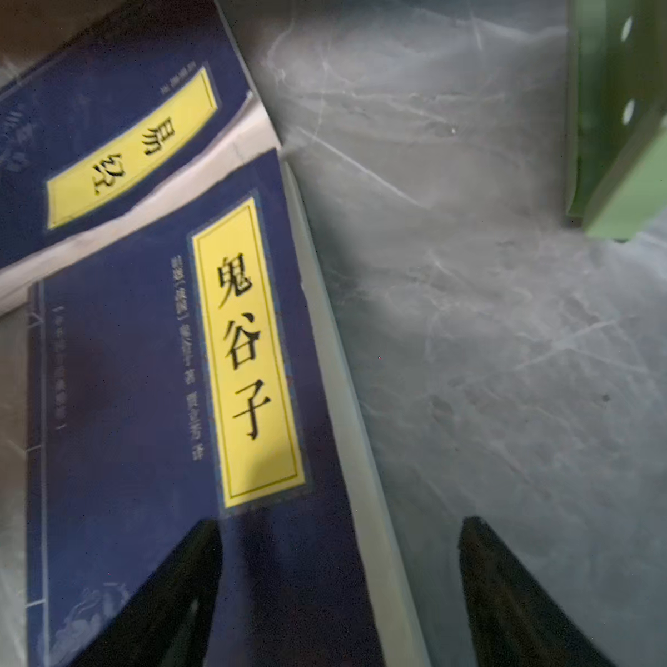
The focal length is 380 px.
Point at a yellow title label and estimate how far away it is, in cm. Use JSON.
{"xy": [116, 165], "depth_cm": 16.7}
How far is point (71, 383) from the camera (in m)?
0.15
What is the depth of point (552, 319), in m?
0.12
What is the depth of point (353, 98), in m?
0.16
